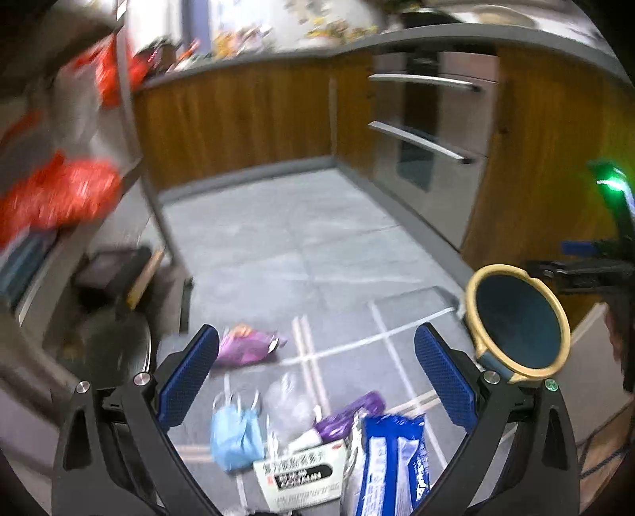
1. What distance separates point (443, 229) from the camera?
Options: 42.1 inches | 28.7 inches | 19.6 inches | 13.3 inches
28.7 inches
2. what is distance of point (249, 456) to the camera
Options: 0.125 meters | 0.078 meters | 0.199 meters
0.199 meters
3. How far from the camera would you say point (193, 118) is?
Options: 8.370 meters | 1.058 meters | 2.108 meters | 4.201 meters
1.058 meters
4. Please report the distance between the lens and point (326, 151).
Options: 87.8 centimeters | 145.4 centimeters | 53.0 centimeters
145.4 centimeters
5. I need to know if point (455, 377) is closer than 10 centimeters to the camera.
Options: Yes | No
Yes
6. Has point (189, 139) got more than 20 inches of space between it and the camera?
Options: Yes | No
Yes
